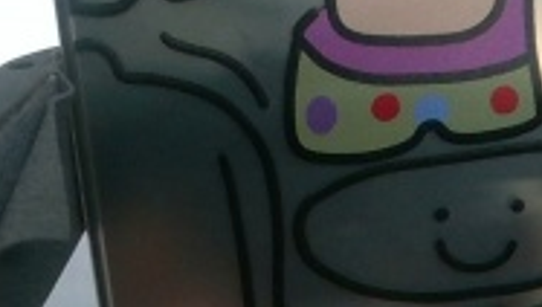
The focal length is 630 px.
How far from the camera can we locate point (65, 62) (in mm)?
79

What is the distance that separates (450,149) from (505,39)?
0.015 m

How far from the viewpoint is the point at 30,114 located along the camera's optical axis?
7.6 centimetres

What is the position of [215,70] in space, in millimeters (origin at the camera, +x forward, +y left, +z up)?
(73, 6, 10)

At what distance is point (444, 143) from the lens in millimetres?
75

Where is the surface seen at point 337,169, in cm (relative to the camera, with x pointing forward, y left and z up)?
(7.5, -0.8, -0.2)

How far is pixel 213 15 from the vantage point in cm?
7.2

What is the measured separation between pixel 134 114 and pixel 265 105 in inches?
0.61

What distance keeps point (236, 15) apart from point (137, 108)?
16 millimetres

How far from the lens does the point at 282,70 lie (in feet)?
0.239

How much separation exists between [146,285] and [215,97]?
0.026 meters

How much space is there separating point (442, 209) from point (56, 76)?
50 millimetres

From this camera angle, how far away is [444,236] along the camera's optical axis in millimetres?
77

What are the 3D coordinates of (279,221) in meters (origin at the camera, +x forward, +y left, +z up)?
(0.076, -0.001, -0.008)

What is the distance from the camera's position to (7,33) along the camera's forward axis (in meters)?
0.167

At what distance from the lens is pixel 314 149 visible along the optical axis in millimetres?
74

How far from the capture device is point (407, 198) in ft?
0.250
